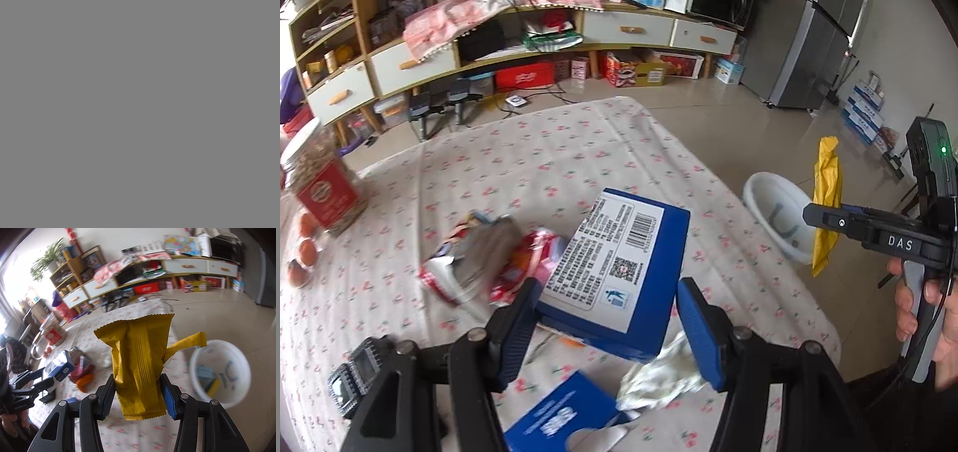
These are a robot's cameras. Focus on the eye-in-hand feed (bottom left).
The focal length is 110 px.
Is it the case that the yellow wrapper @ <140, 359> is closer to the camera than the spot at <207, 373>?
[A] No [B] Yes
B
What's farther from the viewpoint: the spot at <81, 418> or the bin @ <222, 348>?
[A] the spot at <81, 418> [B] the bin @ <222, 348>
B
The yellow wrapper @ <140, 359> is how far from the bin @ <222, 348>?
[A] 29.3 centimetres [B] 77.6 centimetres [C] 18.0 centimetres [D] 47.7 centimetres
A
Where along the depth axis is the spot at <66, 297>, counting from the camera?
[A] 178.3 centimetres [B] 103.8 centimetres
B
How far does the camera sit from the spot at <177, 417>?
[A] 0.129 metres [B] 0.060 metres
B
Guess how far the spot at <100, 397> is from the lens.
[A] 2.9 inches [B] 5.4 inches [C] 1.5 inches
A
